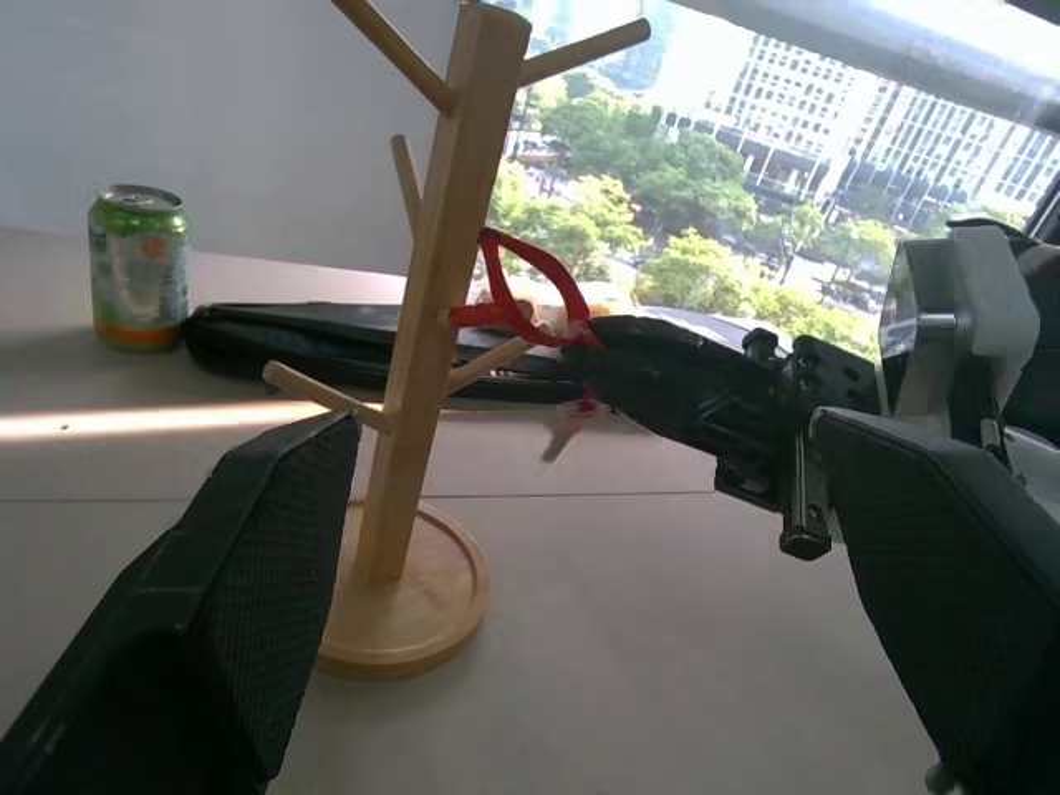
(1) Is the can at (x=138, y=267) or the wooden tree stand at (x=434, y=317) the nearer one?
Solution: the wooden tree stand
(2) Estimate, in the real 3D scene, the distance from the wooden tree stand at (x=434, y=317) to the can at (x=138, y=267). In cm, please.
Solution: about 31.4 cm
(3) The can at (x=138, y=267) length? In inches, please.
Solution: about 4.6 in
